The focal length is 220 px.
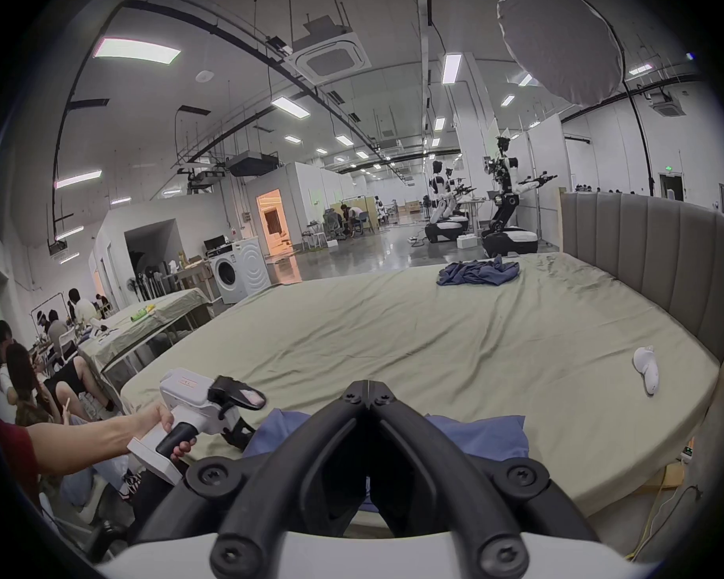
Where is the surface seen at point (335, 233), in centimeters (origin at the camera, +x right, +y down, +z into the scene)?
(-84.7, -179.9, 704.8)

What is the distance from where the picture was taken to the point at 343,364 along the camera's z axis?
1.703 ft

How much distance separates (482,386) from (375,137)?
919.3 cm

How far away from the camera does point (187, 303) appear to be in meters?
1.523

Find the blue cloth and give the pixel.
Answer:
[477, 436]

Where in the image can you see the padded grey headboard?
(653, 250)

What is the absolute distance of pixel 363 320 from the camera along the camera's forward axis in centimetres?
72.3

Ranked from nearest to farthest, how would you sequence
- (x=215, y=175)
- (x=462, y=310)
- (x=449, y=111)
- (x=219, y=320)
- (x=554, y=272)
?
(x=462, y=310) < (x=554, y=272) < (x=219, y=320) < (x=449, y=111) < (x=215, y=175)

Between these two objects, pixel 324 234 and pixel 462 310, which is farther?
pixel 324 234

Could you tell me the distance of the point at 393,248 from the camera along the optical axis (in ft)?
14.500

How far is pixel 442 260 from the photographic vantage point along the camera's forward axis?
114.40 inches

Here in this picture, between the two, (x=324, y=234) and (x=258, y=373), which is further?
(x=324, y=234)

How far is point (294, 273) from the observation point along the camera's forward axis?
4.187 meters

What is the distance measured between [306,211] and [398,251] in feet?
14.237

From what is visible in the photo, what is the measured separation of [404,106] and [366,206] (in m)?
3.934

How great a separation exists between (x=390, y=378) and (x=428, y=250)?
3403 millimetres

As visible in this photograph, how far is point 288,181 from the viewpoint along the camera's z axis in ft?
22.187

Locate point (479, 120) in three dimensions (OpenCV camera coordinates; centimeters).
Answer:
(309.0, -452.8, 433.5)

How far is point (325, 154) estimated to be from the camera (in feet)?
23.838
